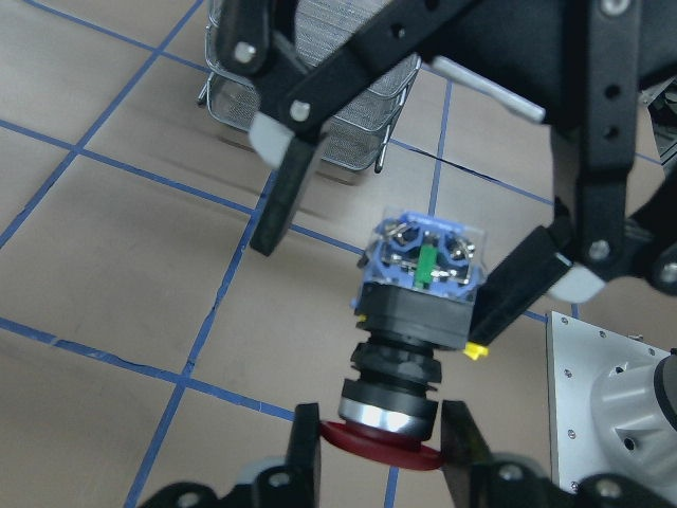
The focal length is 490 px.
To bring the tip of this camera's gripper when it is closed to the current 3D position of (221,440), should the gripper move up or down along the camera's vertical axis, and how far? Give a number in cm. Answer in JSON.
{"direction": "down", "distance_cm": 12.6}

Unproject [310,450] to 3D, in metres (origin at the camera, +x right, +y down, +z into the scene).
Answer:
(-0.008, 0.050, 0.127)

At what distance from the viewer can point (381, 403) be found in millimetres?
136

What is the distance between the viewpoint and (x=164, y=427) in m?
0.478

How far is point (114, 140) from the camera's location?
646 millimetres

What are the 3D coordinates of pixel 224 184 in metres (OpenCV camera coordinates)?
(-0.157, -0.096, 0.659)

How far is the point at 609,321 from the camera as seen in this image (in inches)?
28.53

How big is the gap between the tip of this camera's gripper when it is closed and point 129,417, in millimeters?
394

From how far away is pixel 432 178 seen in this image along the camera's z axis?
783mm

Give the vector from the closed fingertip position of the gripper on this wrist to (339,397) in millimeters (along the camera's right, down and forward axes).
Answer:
(-15, 100, 384)

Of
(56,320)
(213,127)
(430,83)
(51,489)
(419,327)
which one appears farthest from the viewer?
(430,83)

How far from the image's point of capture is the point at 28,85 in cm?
65.4

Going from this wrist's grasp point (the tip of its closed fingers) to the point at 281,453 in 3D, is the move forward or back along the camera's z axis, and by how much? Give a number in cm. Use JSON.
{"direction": "forward", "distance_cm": 33.7}

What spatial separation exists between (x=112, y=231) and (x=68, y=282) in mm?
79

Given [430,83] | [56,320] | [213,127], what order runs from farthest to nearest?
[430,83]
[213,127]
[56,320]

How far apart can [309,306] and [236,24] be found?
485mm

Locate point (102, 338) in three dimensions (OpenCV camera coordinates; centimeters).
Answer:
(-24.7, 8.5, 50.6)

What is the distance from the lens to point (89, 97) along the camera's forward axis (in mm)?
672

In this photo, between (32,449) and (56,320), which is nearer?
(32,449)

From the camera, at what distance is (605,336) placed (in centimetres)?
69.2

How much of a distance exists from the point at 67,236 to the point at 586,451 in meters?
0.655

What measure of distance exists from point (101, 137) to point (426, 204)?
46.4 centimetres

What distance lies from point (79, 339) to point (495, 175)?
0.662 metres

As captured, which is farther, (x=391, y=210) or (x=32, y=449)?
(x=391, y=210)

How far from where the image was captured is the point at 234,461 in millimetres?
480

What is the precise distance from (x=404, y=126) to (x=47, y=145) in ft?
1.738

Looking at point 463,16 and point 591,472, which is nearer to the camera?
point 463,16
